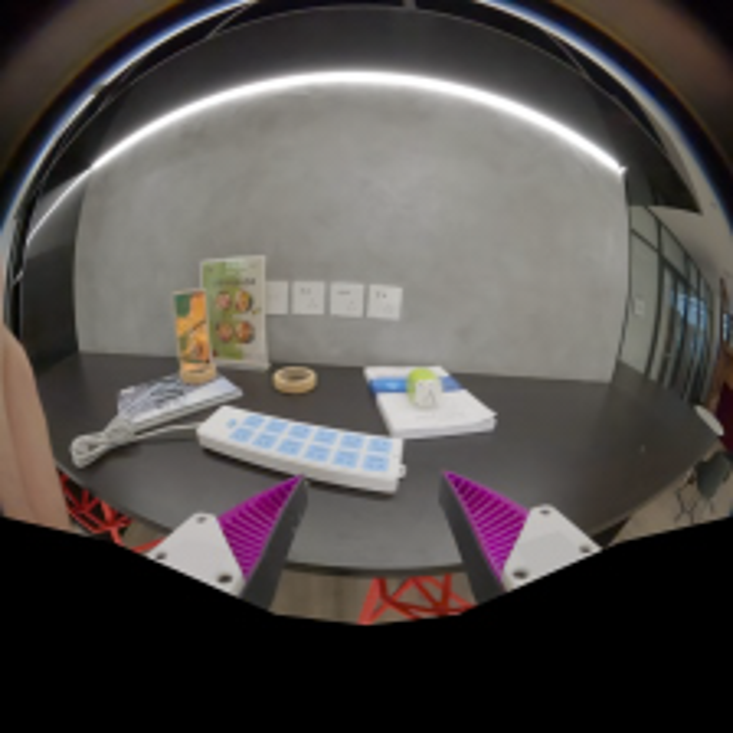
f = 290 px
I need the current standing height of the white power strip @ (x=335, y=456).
It's 4 centimetres tall.
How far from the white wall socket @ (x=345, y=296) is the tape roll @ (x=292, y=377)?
Close to 29 centimetres.
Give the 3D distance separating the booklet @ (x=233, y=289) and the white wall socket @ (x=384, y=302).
Straight line: 46 centimetres.
